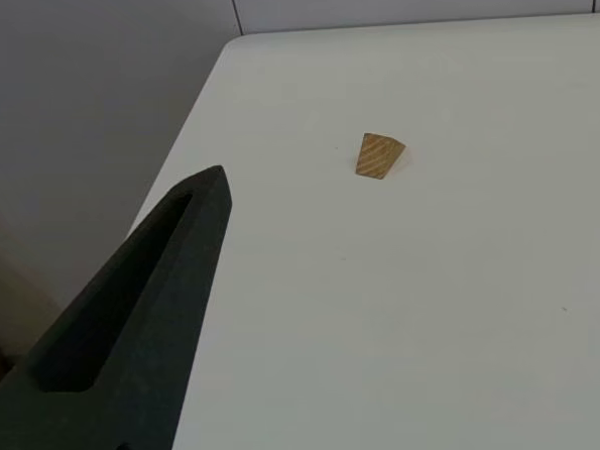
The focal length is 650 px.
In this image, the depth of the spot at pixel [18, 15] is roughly 32in.
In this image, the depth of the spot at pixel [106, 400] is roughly 3in.
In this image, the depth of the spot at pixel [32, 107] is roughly 36in.
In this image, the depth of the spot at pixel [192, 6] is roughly 30in.
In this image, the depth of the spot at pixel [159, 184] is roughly 23in.
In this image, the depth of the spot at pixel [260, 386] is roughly 16in.
